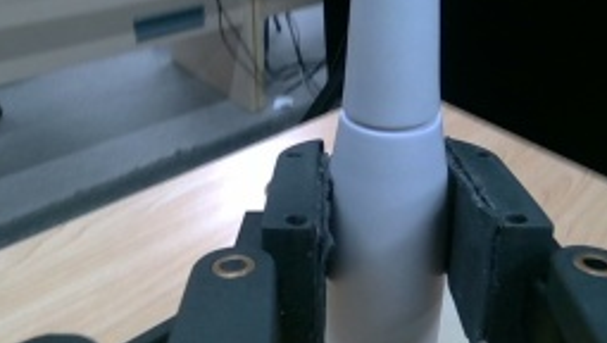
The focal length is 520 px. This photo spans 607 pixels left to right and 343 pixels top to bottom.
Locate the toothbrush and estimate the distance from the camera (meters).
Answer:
[391,165], 0.087 meters

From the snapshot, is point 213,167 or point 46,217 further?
point 46,217

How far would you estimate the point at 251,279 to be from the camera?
0.068 m

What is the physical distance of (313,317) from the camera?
0.079 m

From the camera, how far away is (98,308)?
37.4 cm

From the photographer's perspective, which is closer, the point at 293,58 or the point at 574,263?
the point at 574,263

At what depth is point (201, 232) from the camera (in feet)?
1.429

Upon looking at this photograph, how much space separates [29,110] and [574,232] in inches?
72.06

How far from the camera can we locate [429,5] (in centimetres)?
8.0

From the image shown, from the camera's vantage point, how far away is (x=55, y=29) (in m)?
1.303

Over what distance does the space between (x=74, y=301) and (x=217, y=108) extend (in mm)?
1502

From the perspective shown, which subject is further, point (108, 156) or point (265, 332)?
point (108, 156)

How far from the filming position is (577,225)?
1.457 ft

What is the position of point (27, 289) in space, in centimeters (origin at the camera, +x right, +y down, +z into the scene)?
(-20.0, 8.5, 38.7)

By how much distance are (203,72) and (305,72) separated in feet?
1.301

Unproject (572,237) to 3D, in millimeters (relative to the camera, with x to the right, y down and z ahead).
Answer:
(230, 56, 431)

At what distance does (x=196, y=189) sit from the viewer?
481 millimetres

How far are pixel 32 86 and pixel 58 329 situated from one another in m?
1.850
